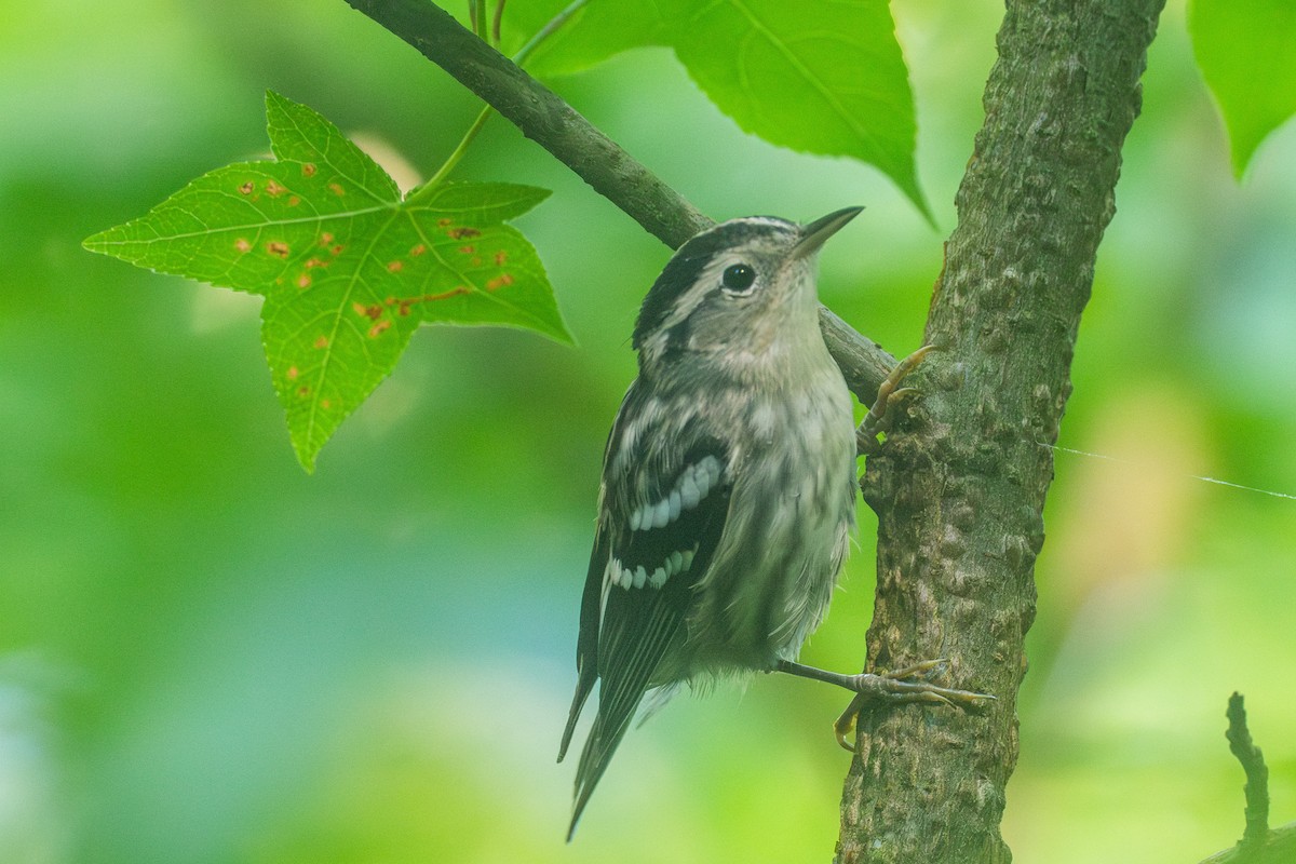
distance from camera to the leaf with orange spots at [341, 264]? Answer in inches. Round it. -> 9 inches
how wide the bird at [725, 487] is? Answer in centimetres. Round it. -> 4 centimetres
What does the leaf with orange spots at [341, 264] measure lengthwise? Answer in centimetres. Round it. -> 7 centimetres
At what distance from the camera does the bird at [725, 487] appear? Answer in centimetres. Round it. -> 25 centimetres
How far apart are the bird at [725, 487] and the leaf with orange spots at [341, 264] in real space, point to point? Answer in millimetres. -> 73 millimetres
